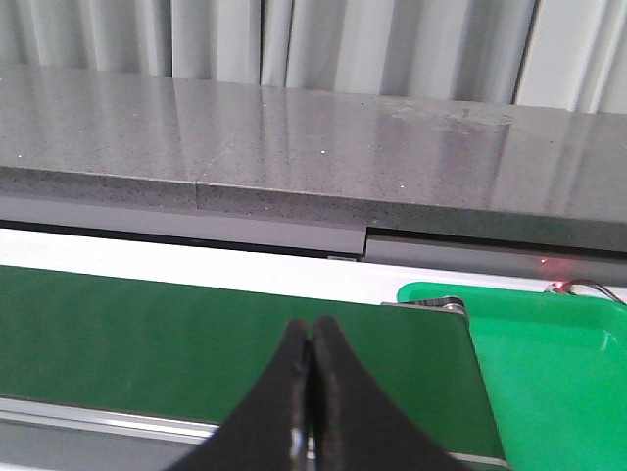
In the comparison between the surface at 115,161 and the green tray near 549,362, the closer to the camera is the green tray near 549,362.
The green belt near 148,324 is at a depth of 40.5 centimeters.
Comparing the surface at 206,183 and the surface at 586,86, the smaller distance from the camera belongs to the surface at 206,183.
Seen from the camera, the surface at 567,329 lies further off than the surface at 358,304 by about 9.0 centimeters.
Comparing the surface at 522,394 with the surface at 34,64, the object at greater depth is the surface at 34,64.
